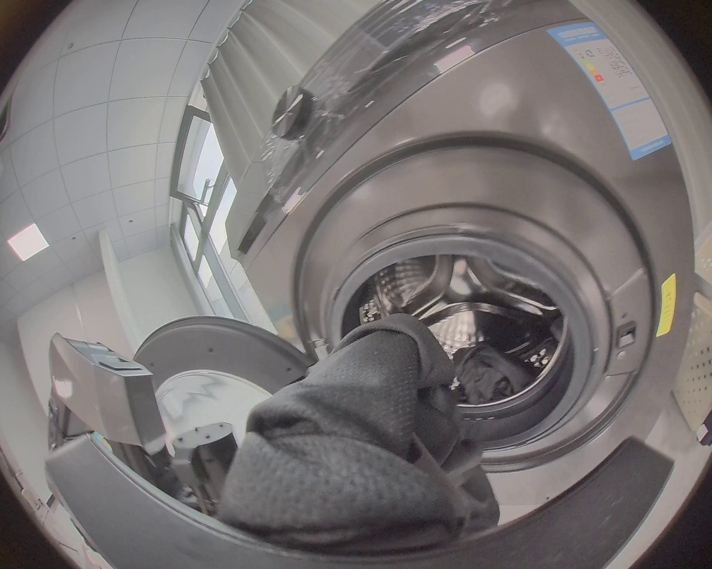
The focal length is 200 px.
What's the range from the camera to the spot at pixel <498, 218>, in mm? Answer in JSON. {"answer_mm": 124}
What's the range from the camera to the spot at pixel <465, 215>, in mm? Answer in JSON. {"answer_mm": 137}
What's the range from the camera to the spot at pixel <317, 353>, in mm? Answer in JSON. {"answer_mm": 324}
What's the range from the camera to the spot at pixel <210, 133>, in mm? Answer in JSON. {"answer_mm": 1497}
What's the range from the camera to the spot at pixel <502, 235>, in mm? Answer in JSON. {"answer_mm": 124}
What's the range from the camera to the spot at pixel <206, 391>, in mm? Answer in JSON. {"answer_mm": 244}
